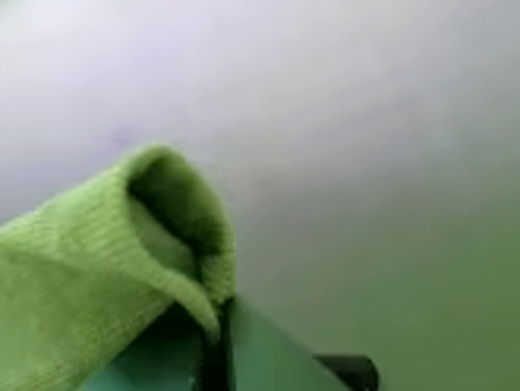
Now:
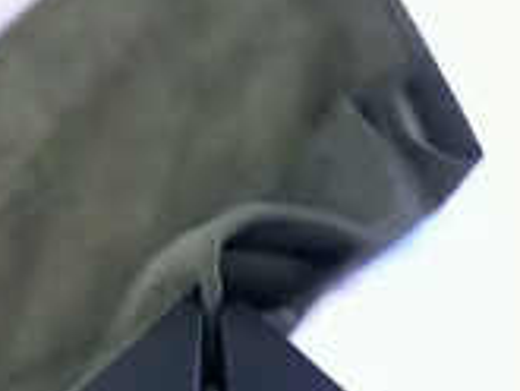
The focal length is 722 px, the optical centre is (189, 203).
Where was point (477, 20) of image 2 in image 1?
out of view
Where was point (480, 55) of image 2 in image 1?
out of view
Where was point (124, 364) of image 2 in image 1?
on the gripper
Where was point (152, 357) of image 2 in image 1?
on the gripper
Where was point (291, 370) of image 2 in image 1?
on the gripper
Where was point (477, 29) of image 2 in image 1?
out of view
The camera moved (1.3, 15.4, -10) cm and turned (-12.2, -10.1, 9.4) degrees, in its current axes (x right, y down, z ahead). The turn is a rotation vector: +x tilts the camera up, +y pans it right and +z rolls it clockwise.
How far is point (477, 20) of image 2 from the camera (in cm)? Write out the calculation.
Same point in image 1: out of view, so can't triangulate
Depth by eye ≈ 33.8 cm
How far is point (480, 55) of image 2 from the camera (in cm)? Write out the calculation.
Same point in image 1: out of view, so can't triangulate
Depth by eye ≈ 33.5 cm
